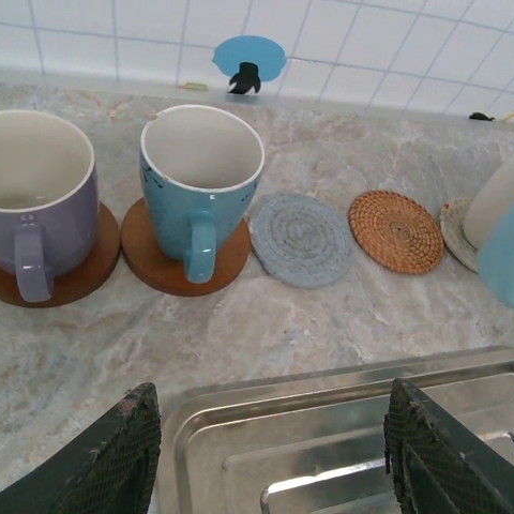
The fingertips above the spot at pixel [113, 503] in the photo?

yes

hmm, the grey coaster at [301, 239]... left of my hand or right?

right

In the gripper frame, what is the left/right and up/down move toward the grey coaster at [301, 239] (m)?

right by 0.029 m / down by 0.093 m

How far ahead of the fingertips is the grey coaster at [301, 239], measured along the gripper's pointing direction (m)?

0.291 m

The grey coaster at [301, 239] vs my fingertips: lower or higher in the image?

higher

